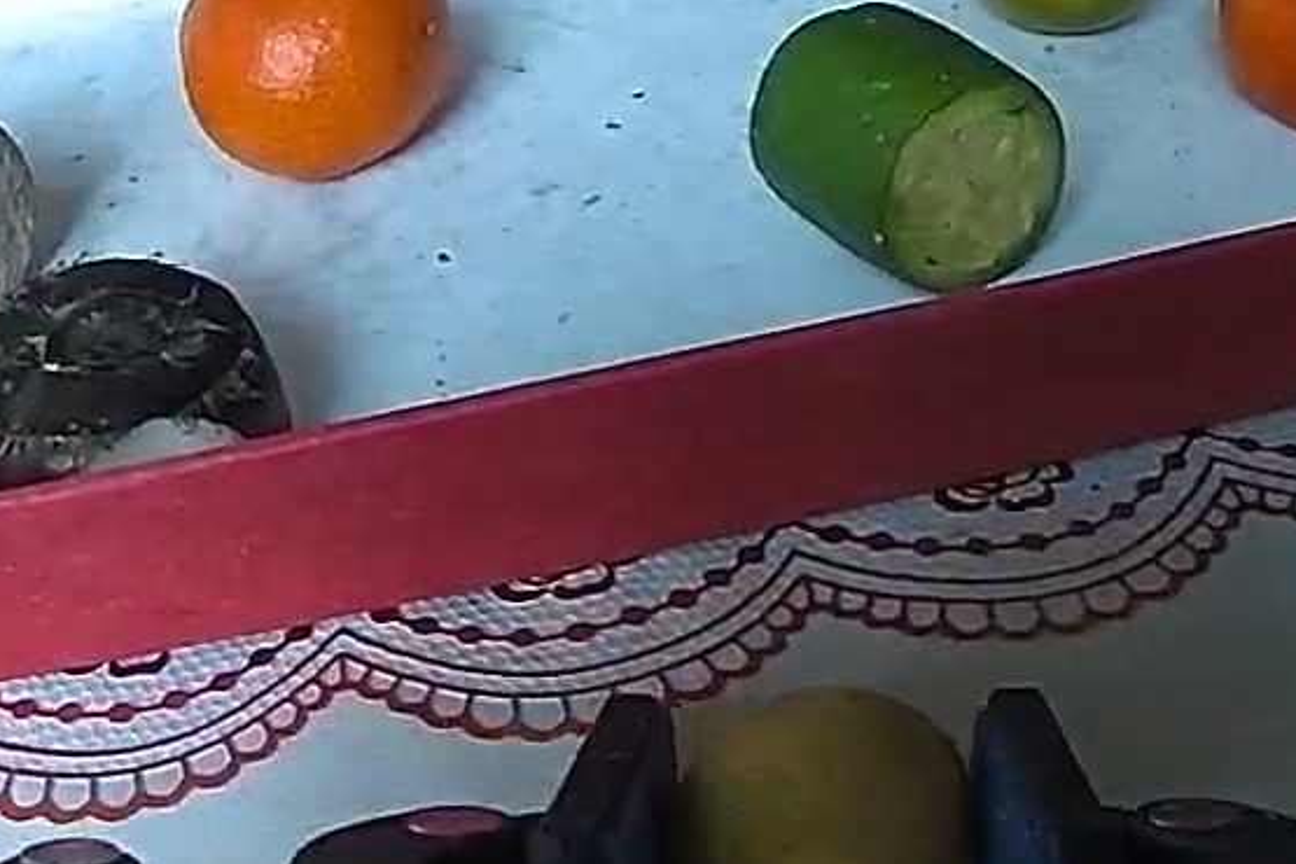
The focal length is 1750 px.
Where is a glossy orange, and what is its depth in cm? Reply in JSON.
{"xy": [314, 33], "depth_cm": 24.9}
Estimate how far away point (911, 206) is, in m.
0.22
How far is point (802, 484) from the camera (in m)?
0.20
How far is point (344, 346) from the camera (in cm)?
23.2
